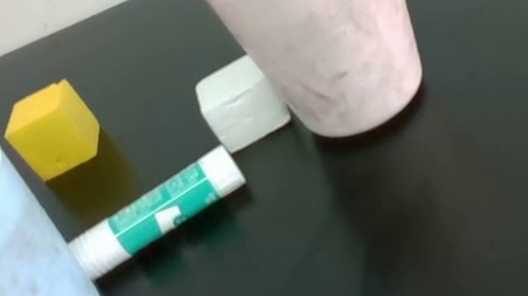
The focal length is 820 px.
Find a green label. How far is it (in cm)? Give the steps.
Location: (186, 193)
Opposite edges: (116, 238), (208, 180)
Span in the image = √((208 - 116)² + (238 - 180)²) = 109 px
True span ≈ 4.5 cm
Distance from the camera = focal length × true span / span in the image = 820 × 4.5 / 109 = 33.9 cm
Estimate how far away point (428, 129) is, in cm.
31.3
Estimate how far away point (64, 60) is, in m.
0.569
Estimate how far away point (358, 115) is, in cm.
32.4
